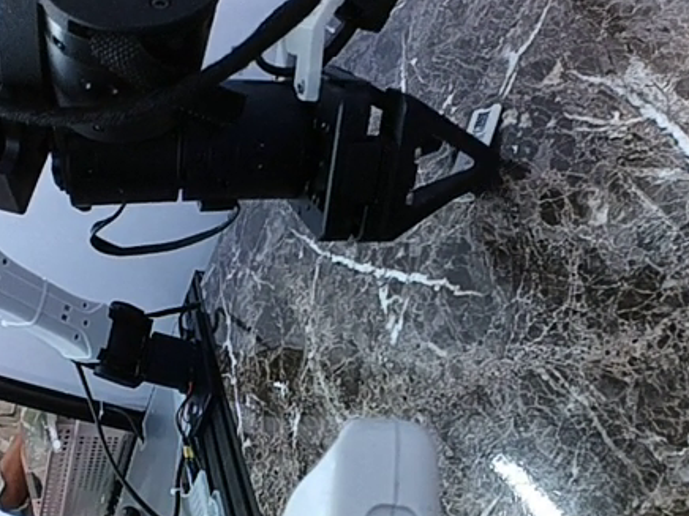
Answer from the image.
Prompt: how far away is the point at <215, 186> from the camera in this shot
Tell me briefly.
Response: 0.226 m from the camera.

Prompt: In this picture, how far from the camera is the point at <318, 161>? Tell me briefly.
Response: About 0.229 m from the camera.

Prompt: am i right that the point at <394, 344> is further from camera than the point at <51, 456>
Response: no

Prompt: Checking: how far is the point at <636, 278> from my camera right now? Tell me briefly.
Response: Approximately 0.183 m.

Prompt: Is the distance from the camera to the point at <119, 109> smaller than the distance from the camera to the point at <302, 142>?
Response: yes

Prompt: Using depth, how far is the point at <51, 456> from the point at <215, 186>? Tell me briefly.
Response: Estimated: 0.869 m.

